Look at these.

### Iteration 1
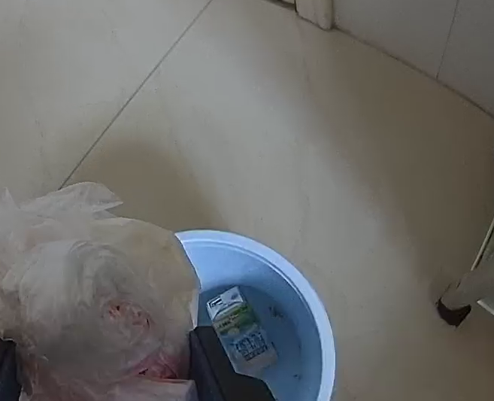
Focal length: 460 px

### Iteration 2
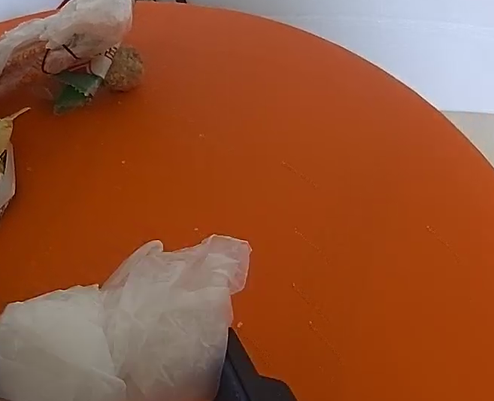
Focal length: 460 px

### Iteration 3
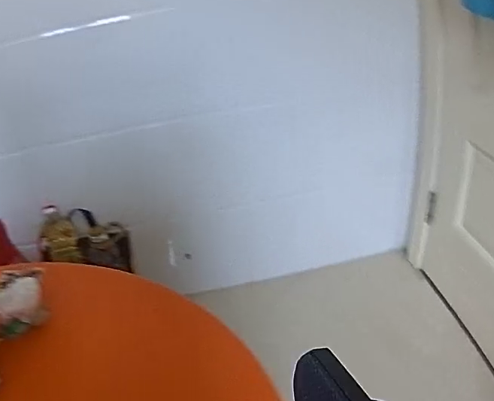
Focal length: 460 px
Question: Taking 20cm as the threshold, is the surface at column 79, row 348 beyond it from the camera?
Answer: yes

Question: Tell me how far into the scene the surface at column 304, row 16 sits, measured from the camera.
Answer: about 114.8cm

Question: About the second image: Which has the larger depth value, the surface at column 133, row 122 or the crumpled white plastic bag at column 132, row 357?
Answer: the surface at column 133, row 122

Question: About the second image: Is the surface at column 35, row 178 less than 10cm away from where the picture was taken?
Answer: no

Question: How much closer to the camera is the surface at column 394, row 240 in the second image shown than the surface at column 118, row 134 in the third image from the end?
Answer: 59.9cm

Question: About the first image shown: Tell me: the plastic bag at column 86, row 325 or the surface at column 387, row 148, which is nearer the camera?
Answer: the plastic bag at column 86, row 325

